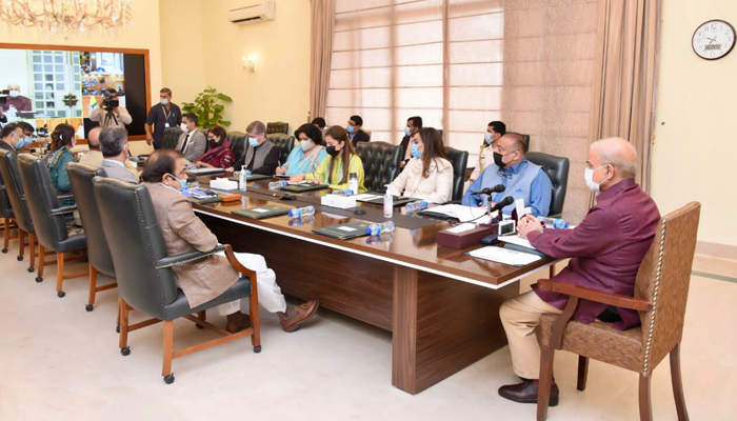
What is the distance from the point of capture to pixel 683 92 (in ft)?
18.5

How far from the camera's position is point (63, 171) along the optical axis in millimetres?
4844

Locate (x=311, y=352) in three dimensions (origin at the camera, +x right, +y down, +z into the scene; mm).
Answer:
(-326, 804, 3463)

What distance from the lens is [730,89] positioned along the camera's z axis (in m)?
5.36

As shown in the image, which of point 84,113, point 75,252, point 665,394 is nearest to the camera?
point 665,394

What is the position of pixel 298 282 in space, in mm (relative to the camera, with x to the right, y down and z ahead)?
(-459, 473, 4000)

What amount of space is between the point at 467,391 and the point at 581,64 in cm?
435

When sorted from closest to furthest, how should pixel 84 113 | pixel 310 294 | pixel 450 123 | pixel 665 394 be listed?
pixel 665 394, pixel 310 294, pixel 450 123, pixel 84 113

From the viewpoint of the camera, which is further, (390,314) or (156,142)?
(156,142)

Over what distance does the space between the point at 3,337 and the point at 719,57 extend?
594 centimetres

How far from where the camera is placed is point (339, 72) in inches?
351

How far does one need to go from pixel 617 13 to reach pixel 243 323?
4.57 metres

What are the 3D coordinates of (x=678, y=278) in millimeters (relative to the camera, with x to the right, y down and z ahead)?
(1276, 280, 2510)

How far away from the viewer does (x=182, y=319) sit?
3.96m

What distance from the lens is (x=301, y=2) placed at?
934 cm

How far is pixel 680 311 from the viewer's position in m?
2.61

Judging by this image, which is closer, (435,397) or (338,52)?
(435,397)

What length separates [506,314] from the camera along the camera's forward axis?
9.25ft

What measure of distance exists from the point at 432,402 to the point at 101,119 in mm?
7823

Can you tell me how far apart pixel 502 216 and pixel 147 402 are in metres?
2.01

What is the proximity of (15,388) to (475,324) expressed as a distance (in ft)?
7.74

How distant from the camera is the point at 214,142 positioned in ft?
22.8

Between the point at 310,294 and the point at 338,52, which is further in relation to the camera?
the point at 338,52
